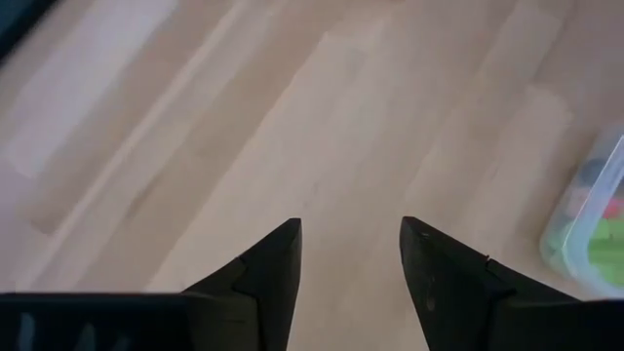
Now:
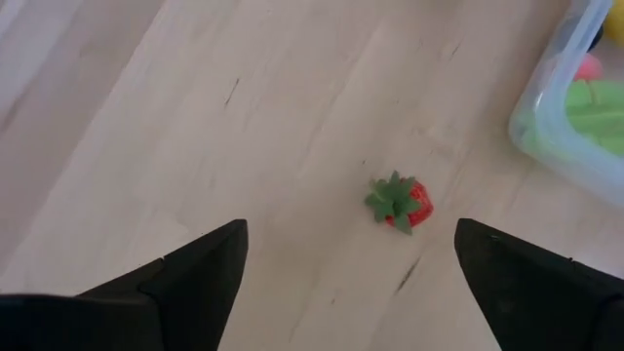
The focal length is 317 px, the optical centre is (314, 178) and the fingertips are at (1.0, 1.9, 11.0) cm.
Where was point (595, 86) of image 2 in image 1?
[612, 224]
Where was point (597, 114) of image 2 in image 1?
[608, 250]
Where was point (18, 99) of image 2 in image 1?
[150, 184]
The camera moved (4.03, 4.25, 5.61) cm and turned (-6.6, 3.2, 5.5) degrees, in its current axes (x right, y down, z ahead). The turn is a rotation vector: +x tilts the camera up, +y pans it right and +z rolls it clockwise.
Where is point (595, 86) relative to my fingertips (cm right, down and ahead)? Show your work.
In image 1: (612, 224)
Lens distortion: small
With the camera's turn undone = (612, 224) rotated by (6.6, -3.2, -5.5) degrees = (580, 160)
Parallax in y = 160 − 86 = 74 px
Pixels from centre = 160 − 178 = -18 px
Depth = (focal length × move down − pixels from centre × move ahead) / parallax = (317 × 4.25 − (-18) × 5.61) / 74 = (1347.25 − (-100.98)) / 74 = 1448.23 / 74 = 19.6 cm
Right of the camera ≈ 17.6 cm
Down from the camera ≈ -5.8 cm
Offset = (right, down, depth) − fingertips = (17.6, -5.8, 19.6) − (1.0, 1.9, 11.0) = (16.6, -7.7, 8.6) cm
If I closed now, would that point be between the fingertips? no
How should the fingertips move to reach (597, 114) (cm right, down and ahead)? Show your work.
In image 1: (608, 250)
Lens distortion: small
With the camera's turn undone = (608, 250) rotated by (6.6, -3.2, -5.5) degrees = (576, 184)
Parallax in y = 184 − 114 = 70 px
Pixels from centre = 184 − 178 = 6 px
Depth = (focal length × move down − pixels from centre × move ahead) / parallax = (317 × 4.25 − 6 × 5.61) / 70 = (1347.25 − 33.66) / 70 = 1313.59 / 70 = 18.8 cm
Right of the camera ≈ 17.0 cm
Down from the camera ≈ -3.9 cm
Offset = (right, down, depth) − fingertips = (17.0, -3.9, 18.8) − (1.0, 1.9, 11.0) = (16.0, -5.8, 7.8) cm
If I closed now, would that point be between the fingertips? no
